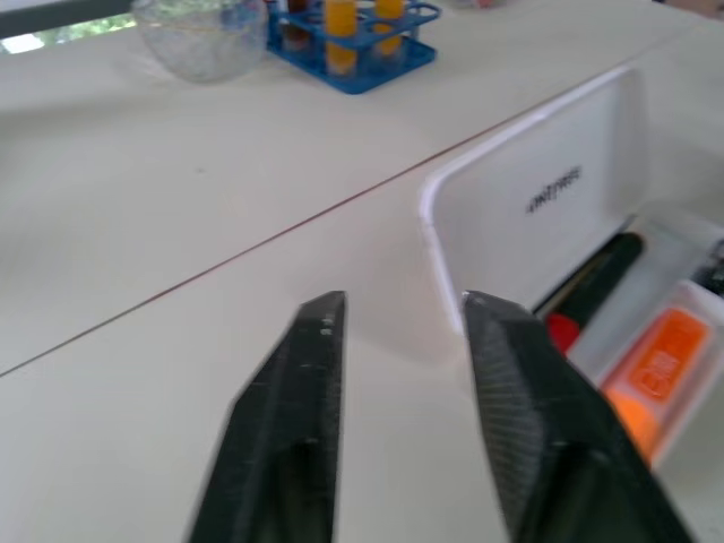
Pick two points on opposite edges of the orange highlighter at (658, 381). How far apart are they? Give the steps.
True size ≈ 3.0 cm
Edge pixels: (622, 363), (681, 393)
Apparent size = sqrt((681 - 622)^2 + (393 - 363)^2) = 66 px
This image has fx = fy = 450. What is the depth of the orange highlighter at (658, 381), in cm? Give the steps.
Depth = focal length * true size / apparent size = 450 * 3.0 / 66 = 20.5 cm
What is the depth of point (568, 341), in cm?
22.8
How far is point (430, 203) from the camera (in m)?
0.191
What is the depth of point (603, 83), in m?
0.257
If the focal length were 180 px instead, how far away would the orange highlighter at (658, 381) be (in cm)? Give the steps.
Depth = focal length * true size / apparent size = 180 * 3.0 / 66 = 8.2 cm
